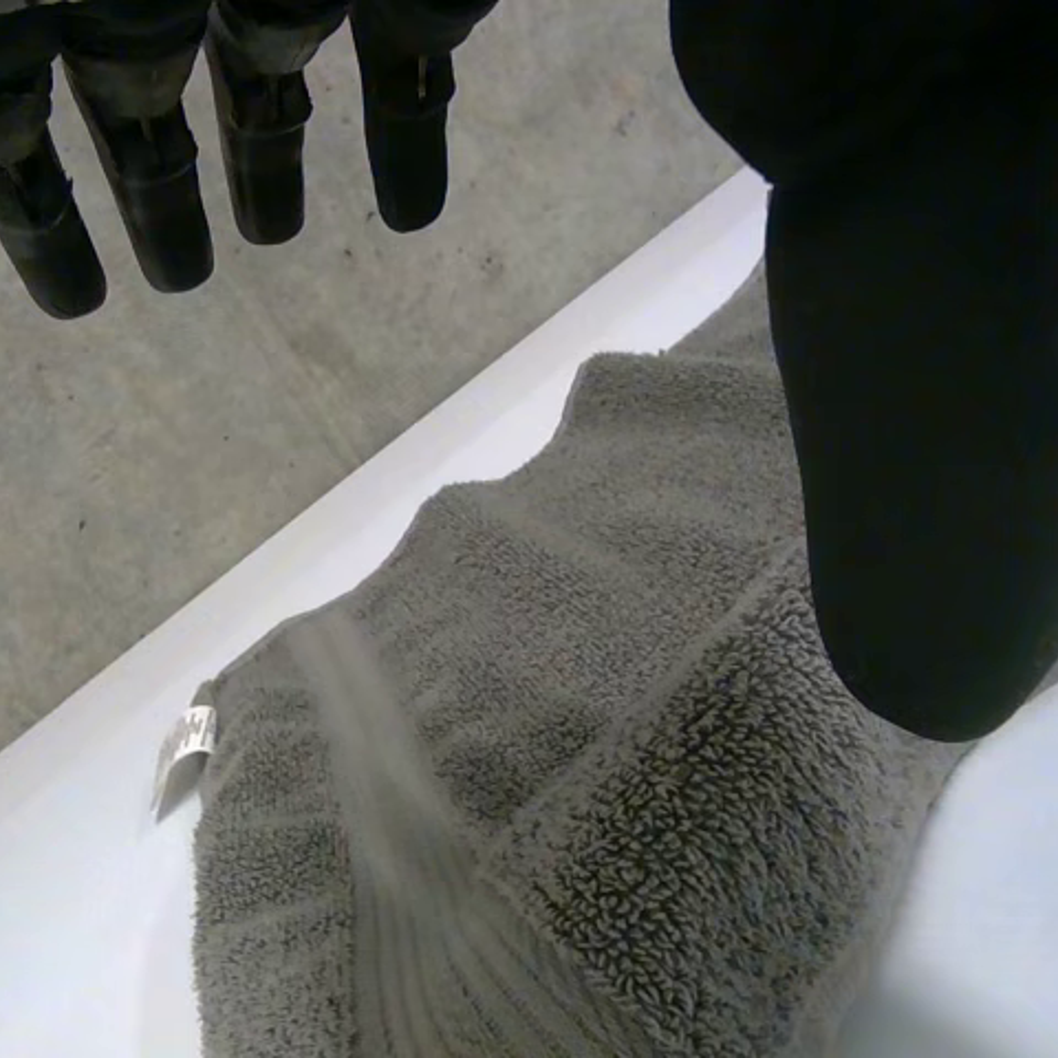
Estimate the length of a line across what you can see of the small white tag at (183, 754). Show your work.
Physical span ≈ 5.5 cm
Endpoints: (151, 814), (210, 705)
Span in pixels = √((210 − 151)² + (814 − 705)²) = 124 px
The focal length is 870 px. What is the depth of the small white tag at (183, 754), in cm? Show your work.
Depth = focal length × physical span / span in pixels = 870 × 5.5 / 124 = 38.6 cm
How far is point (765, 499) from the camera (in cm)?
30.3
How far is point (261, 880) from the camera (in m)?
0.254
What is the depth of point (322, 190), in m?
0.722
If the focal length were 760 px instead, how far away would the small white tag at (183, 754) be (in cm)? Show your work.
Depth = focal length × physical span / span in pixels = 760 × 5.5 / 124 = 33.7 cm
